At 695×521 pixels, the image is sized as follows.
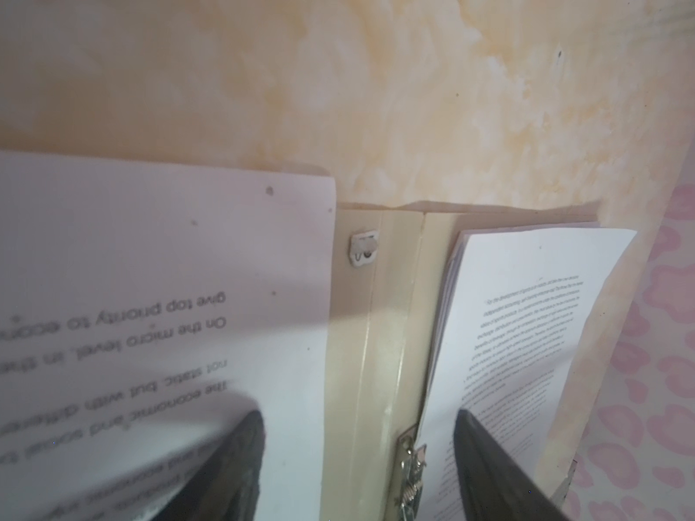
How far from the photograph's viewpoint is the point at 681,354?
0.449 metres

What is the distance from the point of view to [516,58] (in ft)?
0.373

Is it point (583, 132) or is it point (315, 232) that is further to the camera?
point (583, 132)

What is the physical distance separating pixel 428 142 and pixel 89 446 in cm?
11.7

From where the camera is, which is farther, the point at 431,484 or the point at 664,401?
the point at 664,401

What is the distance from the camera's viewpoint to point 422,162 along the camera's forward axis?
10.0 centimetres

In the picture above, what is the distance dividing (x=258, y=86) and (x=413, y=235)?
0.065 m

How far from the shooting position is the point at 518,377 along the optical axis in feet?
0.664

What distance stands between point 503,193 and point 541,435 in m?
0.259

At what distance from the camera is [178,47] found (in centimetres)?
5.7

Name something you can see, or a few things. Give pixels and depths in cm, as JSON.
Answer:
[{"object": "single printed sheet", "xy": [129, 270], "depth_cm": 6.1}, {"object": "metal clip", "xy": [409, 469], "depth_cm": 14.3}, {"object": "small metal catch", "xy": [364, 248], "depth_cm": 9.2}, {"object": "folder", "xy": [382, 316], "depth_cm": 10.5}]

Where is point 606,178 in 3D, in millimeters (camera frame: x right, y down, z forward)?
(190, -56, 207)

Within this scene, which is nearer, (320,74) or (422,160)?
(320,74)

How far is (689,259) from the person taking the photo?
439 mm

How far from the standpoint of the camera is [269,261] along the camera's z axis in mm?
76

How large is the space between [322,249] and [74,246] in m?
0.052

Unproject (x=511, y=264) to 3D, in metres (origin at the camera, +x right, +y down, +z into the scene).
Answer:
(0.087, 0.002, 0.151)

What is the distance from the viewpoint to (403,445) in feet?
0.448
